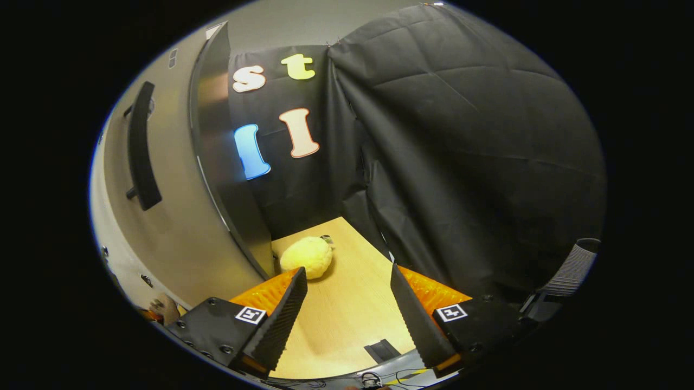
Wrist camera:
| estimated depth of point (406, 216) | 85.2 centimetres |
| estimated depth of point (388, 91) | 61.3 centimetres |
| estimated depth of point (295, 240) | 79.3 centimetres |
| estimated depth of point (251, 304) | 7.5 centimetres |
| estimated depth of point (471, 97) | 36.2 centimetres |
| estimated depth of point (290, 133) | 81.9 centimetres |
| Distance (point (471, 97), point (388, 91)) | 37.3 centimetres |
